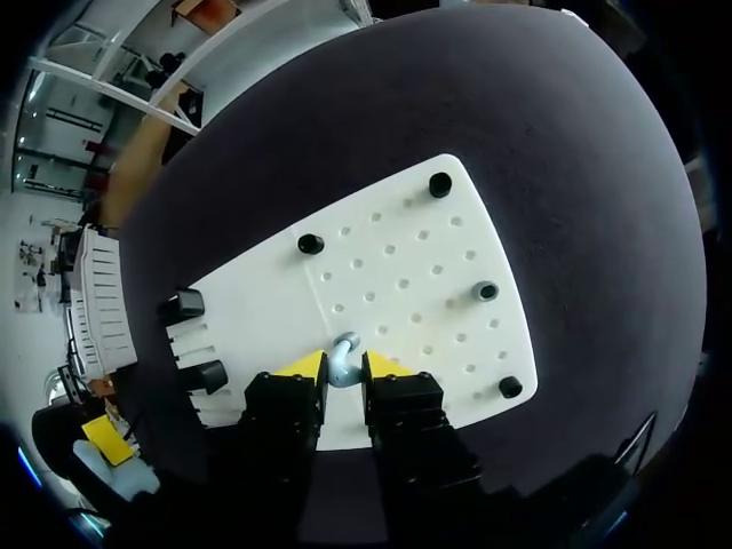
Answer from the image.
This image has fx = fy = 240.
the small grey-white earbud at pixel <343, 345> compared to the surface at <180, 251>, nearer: The small grey-white earbud at pixel <343, 345>
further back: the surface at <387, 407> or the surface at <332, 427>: The surface at <332, 427>
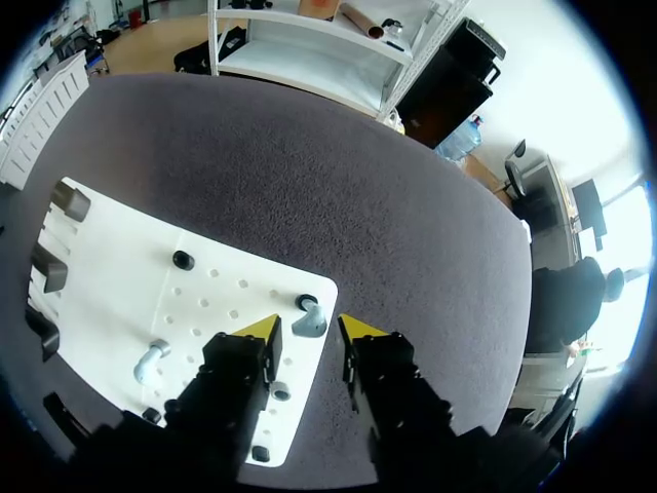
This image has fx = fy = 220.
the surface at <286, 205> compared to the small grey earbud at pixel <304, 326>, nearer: The small grey earbud at pixel <304, 326>
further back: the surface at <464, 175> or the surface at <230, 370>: The surface at <464, 175>
